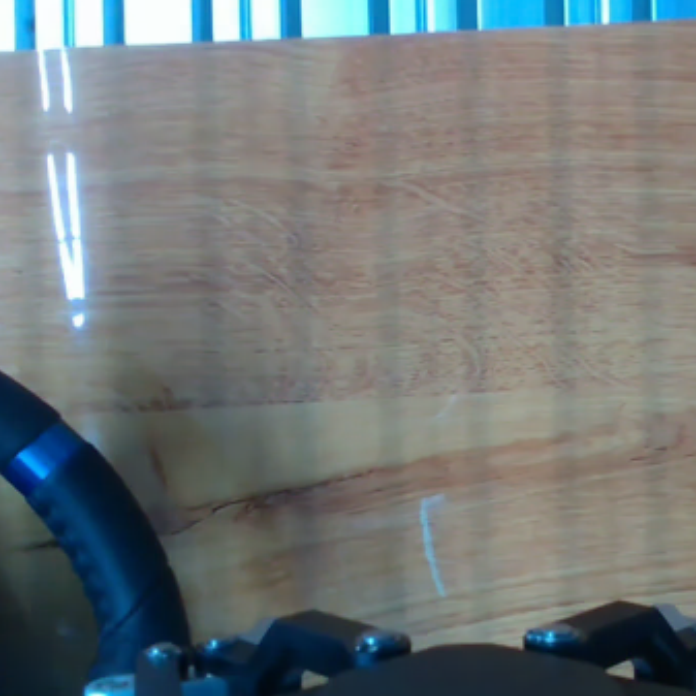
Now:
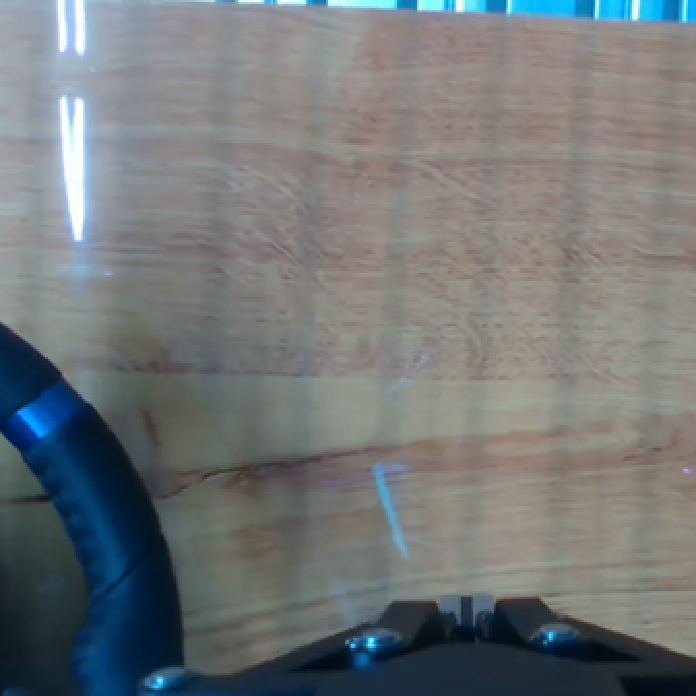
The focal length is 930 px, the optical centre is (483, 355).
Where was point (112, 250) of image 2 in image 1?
[109, 294]
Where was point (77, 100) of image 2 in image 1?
[65, 150]
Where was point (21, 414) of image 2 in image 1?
[22, 457]
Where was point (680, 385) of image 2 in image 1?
[681, 381]
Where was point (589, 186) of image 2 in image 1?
[573, 191]
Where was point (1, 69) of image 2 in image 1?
out of view
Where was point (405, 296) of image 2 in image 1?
[399, 315]
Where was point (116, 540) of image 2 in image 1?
[124, 575]
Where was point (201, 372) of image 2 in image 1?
[203, 406]
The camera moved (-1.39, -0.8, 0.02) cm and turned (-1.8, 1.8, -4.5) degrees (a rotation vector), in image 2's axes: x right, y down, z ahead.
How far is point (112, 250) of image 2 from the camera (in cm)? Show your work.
Match in image 1: (109, 294)
Lens distortion: small
Corrected for the turn = (109, 294) rotated by (1.8, -1.8, 4.5) degrees = (81, 233)
Shift in x = 81 − 112 = -31 px
Pixels from centre = 81 − 483 = -402 px
Depth = (focal length × move right − pixels from centre × move ahead) / shift = (930 × (-1.39) − (-402) × 0.02) / (-31) = (-1292.7 − (-8.04)) / (-31) = -1284.66 / (-31) = 41.4 cm
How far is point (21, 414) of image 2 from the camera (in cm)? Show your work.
Match in image 1: (22, 457)
Lens distortion: small
Corrected for the turn = (22, 457) rotated by (1.8, -1.8, 4.5) degrees = (-19, 391)
Shift in x = -19 − 21 = -40 px
Pixels from centre = -19 − 483 = -502 px
Depth = (focal length × move right − pixels from centre × move ahead) / shift = (930 × (-1.39) − (-502) × 0.02) / (-40) = (-1292.7 − (-10.04)) / (-40) = -1282.66 / (-40) = 32.1 cm
